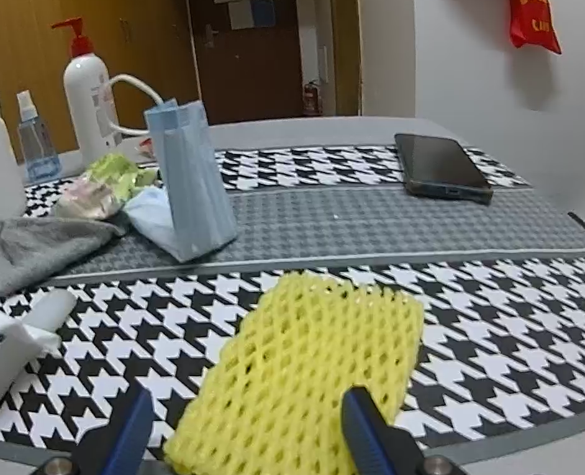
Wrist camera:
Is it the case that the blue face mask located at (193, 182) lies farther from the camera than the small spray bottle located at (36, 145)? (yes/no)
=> No.
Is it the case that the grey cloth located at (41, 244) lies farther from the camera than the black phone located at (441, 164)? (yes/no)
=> No.
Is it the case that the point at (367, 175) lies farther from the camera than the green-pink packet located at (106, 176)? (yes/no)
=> Yes.
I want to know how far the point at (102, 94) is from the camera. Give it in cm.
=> Around 39.0 cm.
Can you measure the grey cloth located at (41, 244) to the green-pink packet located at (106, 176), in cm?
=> I'd say 7.1 cm.
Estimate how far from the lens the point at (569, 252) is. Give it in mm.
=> 226 mm.
